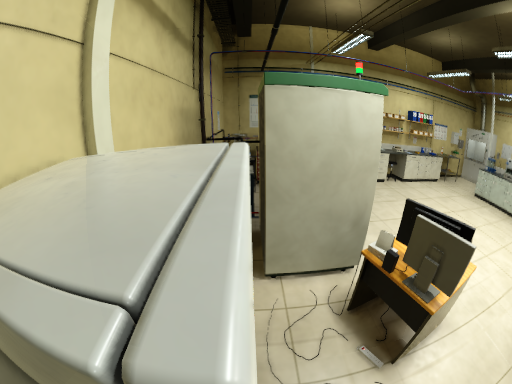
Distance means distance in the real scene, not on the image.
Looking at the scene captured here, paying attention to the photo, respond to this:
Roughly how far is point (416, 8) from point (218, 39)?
448.5cm

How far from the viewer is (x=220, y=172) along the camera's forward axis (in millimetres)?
281

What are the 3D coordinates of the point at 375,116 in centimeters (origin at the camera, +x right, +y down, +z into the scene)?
(109.6, -69.2, 169.8)

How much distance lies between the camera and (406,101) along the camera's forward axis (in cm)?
531.6

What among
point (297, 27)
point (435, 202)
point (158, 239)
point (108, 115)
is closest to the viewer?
point (158, 239)

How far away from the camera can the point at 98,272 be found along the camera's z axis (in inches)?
3.65

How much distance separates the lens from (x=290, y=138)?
1.761 m

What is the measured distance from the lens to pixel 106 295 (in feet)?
0.262

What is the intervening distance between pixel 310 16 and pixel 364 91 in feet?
13.544

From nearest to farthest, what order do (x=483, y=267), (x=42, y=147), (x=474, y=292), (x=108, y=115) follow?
(x=42, y=147) < (x=108, y=115) < (x=474, y=292) < (x=483, y=267)

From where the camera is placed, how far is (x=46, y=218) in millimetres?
147

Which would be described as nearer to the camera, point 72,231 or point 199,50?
point 72,231

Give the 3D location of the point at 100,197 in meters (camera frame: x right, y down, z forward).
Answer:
(-0.176, 0.006, 0.202)

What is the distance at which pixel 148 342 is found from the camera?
60 millimetres

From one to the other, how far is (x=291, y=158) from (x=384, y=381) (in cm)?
205.2

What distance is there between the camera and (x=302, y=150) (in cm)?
179.9

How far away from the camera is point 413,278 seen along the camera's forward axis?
3.749 feet

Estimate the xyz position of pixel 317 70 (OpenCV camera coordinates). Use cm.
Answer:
(163.5, -323.0, 498.6)

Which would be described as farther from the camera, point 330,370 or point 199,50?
point 199,50

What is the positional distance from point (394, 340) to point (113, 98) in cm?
269.6

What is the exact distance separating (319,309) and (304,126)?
172.2 centimetres

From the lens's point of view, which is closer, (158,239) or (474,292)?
(158,239)

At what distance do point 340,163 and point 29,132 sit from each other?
2065 mm
